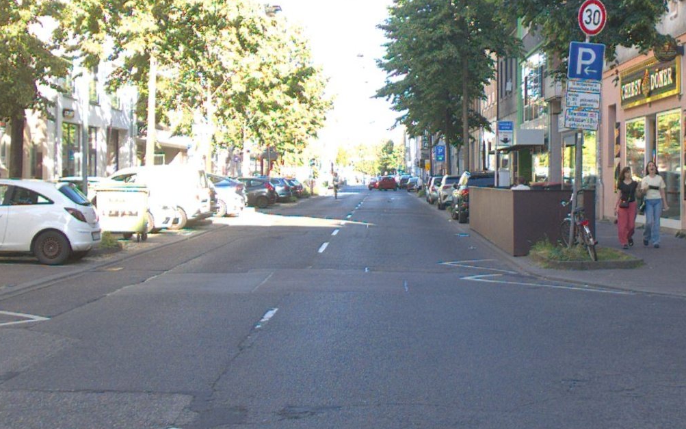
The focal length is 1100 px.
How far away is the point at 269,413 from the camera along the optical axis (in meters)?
7.61

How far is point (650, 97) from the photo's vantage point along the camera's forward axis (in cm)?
2786

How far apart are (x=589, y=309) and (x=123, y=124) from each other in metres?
41.8

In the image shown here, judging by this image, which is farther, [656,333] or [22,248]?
[22,248]

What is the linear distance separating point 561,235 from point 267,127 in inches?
1485

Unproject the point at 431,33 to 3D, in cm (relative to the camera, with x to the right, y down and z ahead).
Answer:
(361, -699, 4450)

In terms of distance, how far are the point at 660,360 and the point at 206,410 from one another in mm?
4077

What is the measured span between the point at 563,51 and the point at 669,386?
43.3 ft

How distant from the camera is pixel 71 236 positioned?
19.8 meters

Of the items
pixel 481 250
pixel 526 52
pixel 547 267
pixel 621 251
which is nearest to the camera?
pixel 547 267

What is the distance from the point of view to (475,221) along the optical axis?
104 feet

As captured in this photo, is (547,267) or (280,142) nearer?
(547,267)

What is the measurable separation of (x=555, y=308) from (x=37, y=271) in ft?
33.5

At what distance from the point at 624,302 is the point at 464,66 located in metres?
33.4

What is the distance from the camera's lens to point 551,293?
15263 millimetres

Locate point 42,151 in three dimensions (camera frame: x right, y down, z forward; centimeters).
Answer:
(-1085, -218, 4067)

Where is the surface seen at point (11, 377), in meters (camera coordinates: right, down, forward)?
(-2.61, 1.22, 8.96)

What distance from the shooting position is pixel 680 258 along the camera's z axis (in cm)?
1977

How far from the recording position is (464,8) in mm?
47003

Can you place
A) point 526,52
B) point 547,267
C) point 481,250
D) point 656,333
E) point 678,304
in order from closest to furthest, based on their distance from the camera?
point 656,333 < point 678,304 < point 547,267 < point 481,250 < point 526,52

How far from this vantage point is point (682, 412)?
744 centimetres

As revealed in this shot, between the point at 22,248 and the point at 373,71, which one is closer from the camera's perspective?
the point at 22,248

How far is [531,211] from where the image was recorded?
71.3ft
